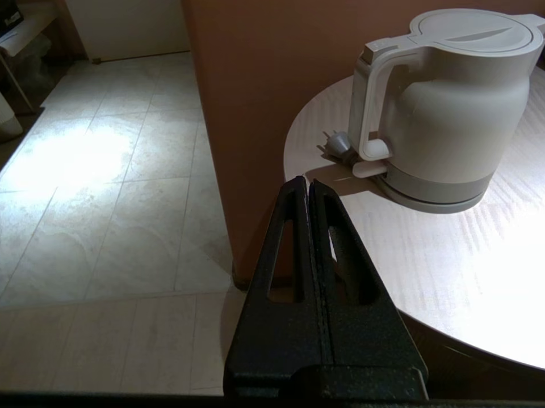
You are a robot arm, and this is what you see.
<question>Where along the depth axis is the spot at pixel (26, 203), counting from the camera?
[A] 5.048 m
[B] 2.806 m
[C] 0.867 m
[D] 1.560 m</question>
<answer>[D]</answer>
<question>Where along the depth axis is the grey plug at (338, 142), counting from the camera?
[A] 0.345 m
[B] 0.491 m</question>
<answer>[B]</answer>
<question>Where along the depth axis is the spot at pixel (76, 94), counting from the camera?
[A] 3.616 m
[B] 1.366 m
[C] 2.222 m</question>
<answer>[C]</answer>
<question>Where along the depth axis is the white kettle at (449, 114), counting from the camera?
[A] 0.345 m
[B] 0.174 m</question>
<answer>[A]</answer>
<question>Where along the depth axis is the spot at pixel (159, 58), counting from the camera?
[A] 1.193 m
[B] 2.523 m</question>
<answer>[B]</answer>
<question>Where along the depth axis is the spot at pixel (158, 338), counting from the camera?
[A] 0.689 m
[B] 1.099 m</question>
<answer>[B]</answer>
